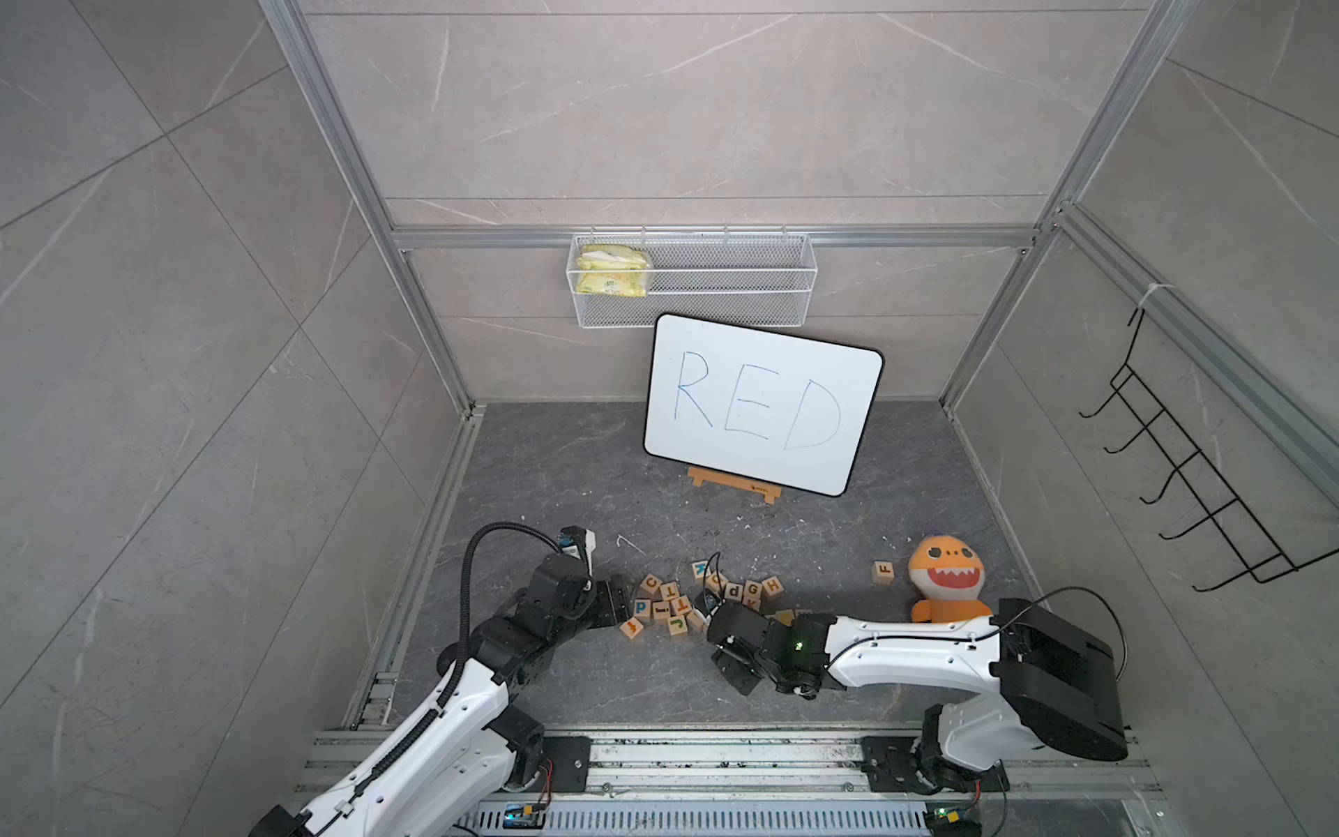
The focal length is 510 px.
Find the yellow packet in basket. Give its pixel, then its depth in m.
(613, 271), 0.888 m
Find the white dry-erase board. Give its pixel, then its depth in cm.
(728, 398), 98.1 cm
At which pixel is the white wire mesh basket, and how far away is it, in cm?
(623, 279), 88.8 cm
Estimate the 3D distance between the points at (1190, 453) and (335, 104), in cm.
132.7
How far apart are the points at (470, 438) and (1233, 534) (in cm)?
131.5
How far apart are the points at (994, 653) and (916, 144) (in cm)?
78.2
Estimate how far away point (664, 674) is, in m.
0.842
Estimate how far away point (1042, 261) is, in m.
0.963
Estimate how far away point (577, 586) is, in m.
0.628
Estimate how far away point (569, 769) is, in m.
0.749
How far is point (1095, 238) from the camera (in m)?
0.811
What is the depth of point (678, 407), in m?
1.008
